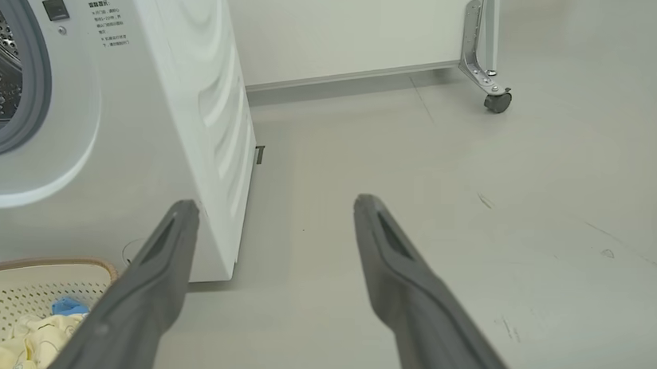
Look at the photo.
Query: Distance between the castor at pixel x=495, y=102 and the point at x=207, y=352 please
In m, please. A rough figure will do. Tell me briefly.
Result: I'd say 0.86 m.
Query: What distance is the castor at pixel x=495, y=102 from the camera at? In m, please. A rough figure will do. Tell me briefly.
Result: Its depth is about 1.02 m.
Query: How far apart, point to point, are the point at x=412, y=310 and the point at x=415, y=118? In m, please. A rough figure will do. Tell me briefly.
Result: Somewhere around 1.00 m.
